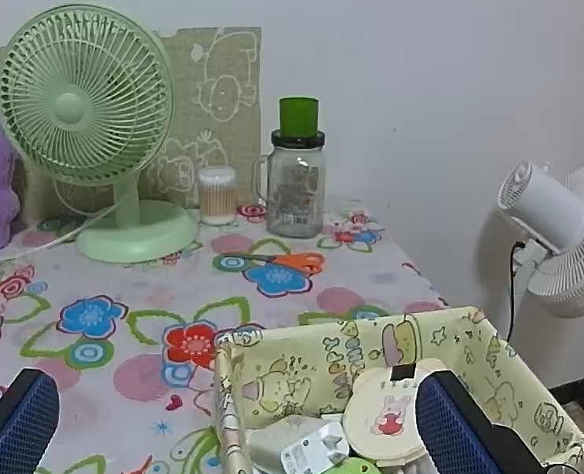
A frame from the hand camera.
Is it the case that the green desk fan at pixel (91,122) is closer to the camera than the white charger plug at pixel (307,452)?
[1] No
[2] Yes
1
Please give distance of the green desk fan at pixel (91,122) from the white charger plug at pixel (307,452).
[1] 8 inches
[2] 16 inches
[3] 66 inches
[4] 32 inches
2
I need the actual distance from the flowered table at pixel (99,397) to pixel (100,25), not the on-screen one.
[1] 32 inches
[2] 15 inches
2
